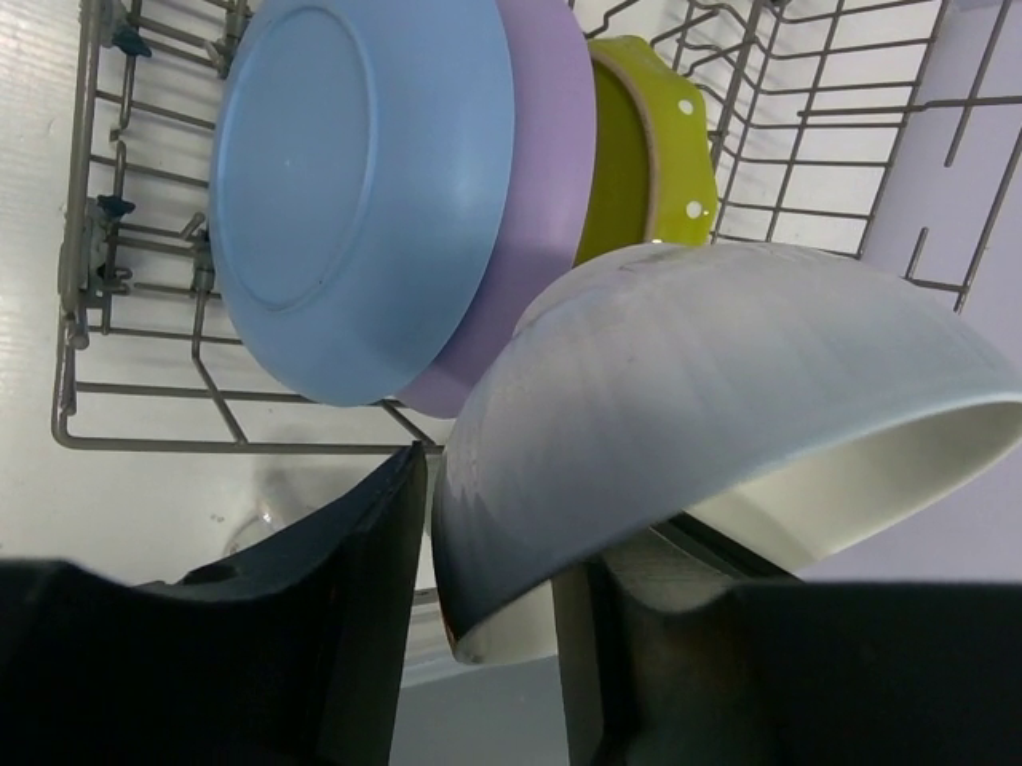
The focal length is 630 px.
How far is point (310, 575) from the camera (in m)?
0.07
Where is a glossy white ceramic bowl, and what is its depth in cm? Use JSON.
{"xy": [778, 391], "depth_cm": 8.1}
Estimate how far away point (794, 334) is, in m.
0.09
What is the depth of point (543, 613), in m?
0.17
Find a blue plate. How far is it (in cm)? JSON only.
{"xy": [363, 147], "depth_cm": 21.5}
